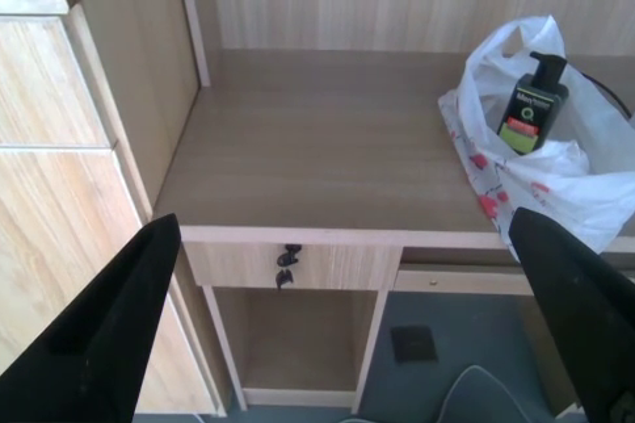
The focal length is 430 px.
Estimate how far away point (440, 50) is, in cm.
74.0
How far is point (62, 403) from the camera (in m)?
0.071
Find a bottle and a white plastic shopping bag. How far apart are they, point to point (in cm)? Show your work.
Bottle: at (541, 93), depth ≈ 51.7 cm
White plastic shopping bag: at (575, 181), depth ≈ 40.8 cm
Difference across the image ≈ 12.8 cm
Depth difference = 51.7 − 40.8 = 10.9 cm
Total distance = √(difference across the image² + depth difference²) = √(12.8² + 10.9²) = 16.8 cm
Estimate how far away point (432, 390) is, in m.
1.004
